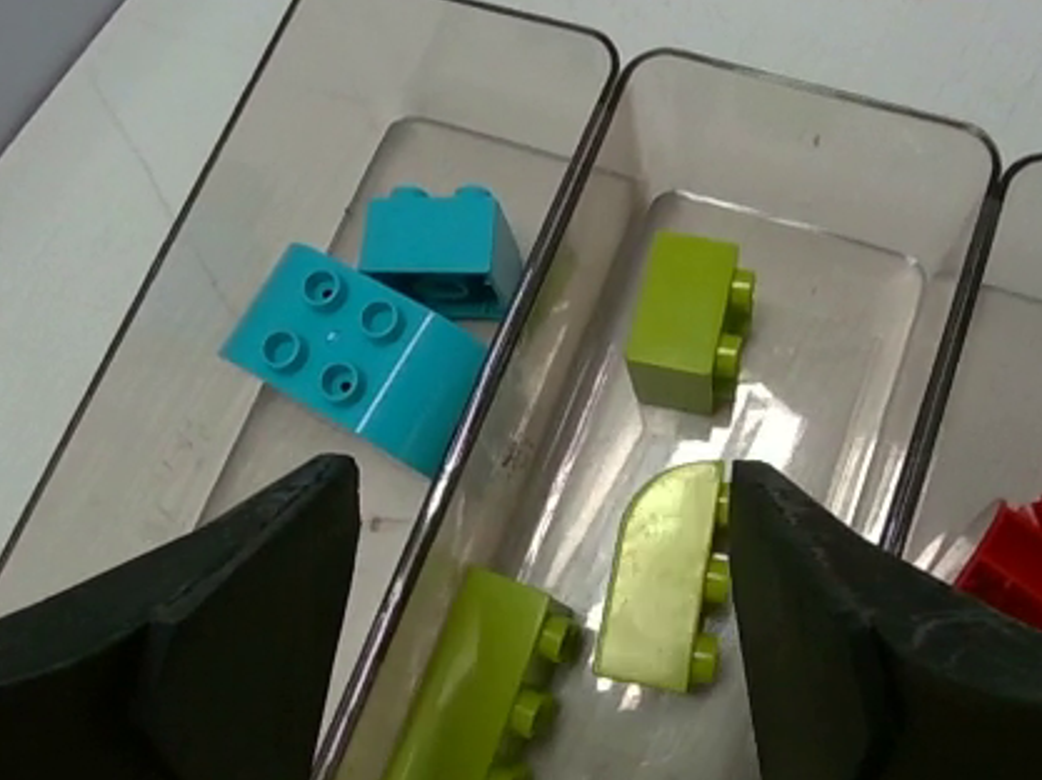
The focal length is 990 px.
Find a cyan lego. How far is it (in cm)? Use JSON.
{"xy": [328, 336], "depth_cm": 21.7}
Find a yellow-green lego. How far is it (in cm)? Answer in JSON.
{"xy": [673, 573], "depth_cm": 20.0}
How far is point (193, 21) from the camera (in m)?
0.303
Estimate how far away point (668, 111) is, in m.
0.224
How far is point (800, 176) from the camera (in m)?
0.232
